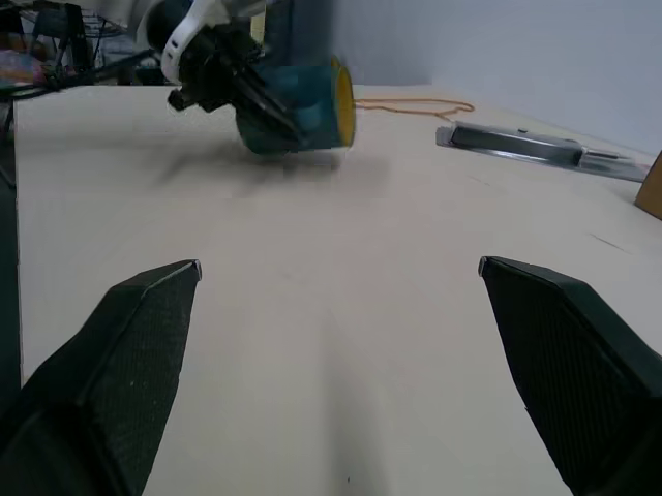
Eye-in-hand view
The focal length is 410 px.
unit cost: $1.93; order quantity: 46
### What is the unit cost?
The unit cost is $1.93.

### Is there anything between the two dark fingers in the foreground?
No, the two foreground fingers are open and aren't holding anything.

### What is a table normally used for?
A table is used for putting things on and working at.

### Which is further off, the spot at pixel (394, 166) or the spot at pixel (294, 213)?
the spot at pixel (394, 166)

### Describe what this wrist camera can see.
A pale tabletop fills most of the view, with two dark gripper fingers reaching in from the lower corners. Towards the back, a black robotic gripper is at a teal cup-like object lying on its side, with an orange cord nearby. A silvery metal strip and the edge of a brown object are on the right.

